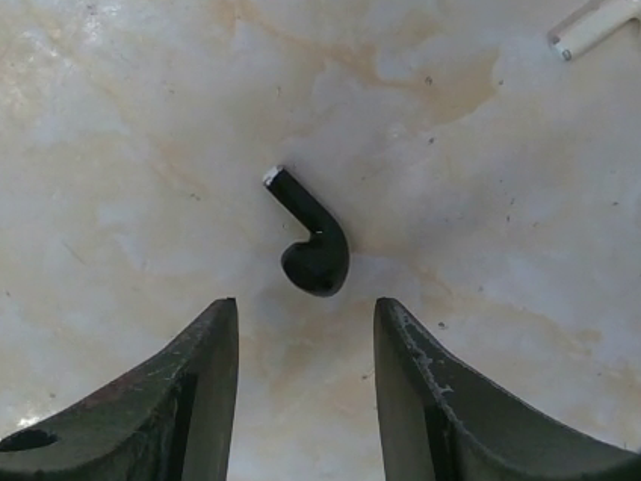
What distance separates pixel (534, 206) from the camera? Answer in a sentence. Measured from the camera, pixel (534, 206) is 158 mm away.
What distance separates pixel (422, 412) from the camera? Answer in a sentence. Measured from the camera, pixel (422, 412) is 84 mm away.
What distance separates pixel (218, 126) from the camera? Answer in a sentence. Measured from the camera, pixel (218, 126) is 147 mm away.
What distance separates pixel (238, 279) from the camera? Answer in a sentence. Measured from the camera, pixel (238, 279) is 162 mm away.
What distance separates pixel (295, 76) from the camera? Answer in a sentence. Measured from the camera, pixel (295, 76) is 143 mm away.
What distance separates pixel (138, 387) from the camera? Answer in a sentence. Measured from the camera, pixel (138, 387) is 92 mm away.
